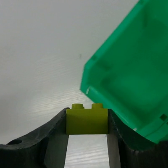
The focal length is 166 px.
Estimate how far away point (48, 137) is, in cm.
8.2
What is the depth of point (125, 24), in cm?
20.2
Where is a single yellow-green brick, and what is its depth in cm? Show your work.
Position in the image: (87, 119)
Edges: (87, 109), (87, 134)
Size in the image = 134 - 109 = 25 px
True size ~ 1.9 cm
Depth = focal length * true size / size in the image = 166 * 1.9 / 25 = 12.6 cm
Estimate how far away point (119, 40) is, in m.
0.216
